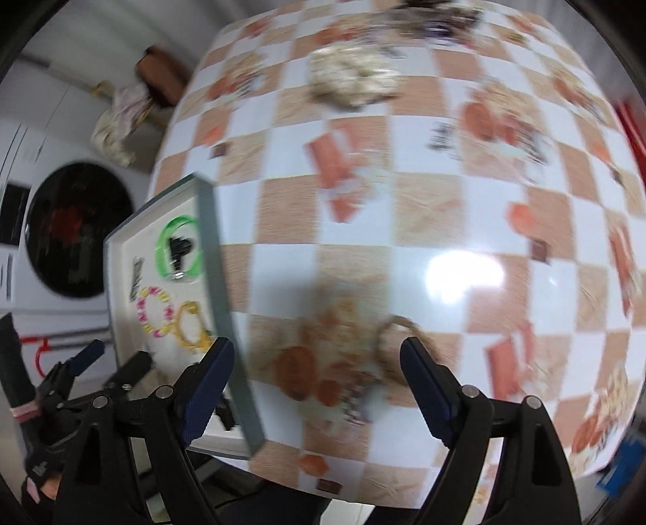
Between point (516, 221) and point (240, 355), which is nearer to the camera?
point (516, 221)

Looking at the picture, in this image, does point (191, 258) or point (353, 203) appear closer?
point (353, 203)

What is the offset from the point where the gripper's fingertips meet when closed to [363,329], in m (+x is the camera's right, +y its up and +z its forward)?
(0.037, -0.007, 0.068)

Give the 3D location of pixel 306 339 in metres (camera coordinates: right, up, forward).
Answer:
(-0.009, -0.055, 0.211)

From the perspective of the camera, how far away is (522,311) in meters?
0.155

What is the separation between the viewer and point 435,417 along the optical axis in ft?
0.229

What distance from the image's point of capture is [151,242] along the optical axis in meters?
0.277

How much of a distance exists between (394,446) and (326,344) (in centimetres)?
11.7

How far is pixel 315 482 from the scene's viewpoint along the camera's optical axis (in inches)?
7.69

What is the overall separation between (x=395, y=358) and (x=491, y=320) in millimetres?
88

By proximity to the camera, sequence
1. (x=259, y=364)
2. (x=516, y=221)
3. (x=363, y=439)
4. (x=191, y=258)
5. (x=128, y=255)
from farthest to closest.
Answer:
(x=128, y=255), (x=191, y=258), (x=259, y=364), (x=363, y=439), (x=516, y=221)

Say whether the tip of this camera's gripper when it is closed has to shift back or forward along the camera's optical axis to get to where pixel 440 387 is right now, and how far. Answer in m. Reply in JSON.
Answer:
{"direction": "back", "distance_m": 0.057}

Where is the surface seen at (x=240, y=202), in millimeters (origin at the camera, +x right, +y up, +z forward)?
(-79, 77, 242)

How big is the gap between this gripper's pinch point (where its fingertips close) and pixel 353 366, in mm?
84

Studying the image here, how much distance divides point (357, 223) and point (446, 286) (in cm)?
9.0

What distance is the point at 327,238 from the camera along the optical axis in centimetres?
21.2

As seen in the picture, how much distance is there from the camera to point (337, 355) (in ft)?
0.663

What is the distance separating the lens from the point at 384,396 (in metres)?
0.187

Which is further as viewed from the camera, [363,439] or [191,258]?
[191,258]

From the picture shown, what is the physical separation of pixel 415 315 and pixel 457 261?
0.182 ft

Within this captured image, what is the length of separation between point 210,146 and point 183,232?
0.115 meters

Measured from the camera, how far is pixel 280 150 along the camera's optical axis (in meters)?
0.233

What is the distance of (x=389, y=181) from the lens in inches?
7.79

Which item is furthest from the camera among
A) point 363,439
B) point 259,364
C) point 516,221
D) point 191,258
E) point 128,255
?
point 128,255

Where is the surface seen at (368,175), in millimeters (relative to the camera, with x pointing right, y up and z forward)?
(46, 88, 204)

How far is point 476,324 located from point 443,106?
0.691 feet

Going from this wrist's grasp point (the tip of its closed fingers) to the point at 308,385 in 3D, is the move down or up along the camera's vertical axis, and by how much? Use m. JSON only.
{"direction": "down", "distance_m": 0.062}
